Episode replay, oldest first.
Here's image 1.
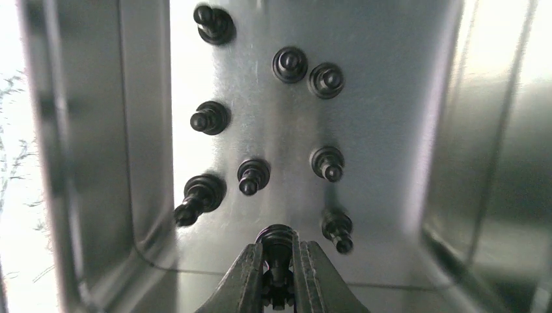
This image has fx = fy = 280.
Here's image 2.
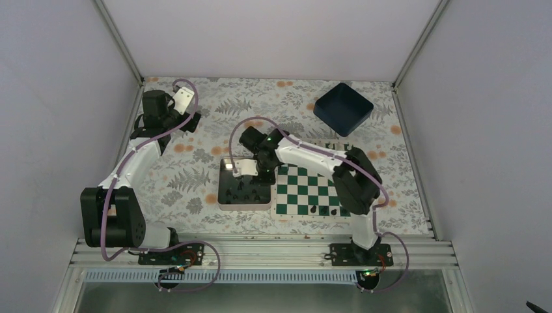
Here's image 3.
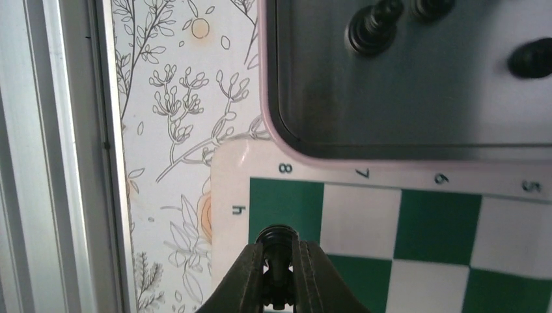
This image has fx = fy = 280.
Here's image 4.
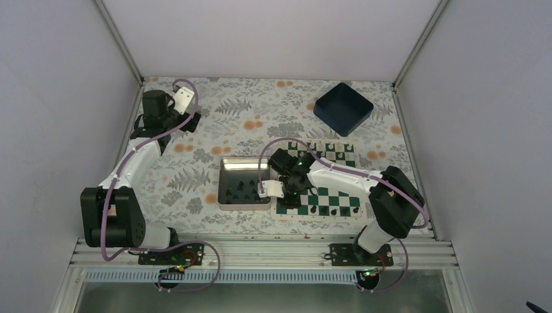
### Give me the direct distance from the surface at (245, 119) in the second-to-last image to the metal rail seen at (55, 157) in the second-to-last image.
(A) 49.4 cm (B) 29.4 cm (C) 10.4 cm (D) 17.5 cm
(C)

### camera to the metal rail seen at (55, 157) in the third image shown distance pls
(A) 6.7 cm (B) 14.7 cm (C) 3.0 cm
(B)

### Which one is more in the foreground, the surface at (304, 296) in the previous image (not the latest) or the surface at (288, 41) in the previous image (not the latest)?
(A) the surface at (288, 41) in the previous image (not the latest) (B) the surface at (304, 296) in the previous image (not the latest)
(B)

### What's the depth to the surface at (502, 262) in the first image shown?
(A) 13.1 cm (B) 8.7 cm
(A)

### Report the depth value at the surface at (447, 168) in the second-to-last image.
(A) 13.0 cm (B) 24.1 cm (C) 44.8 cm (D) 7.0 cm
(A)

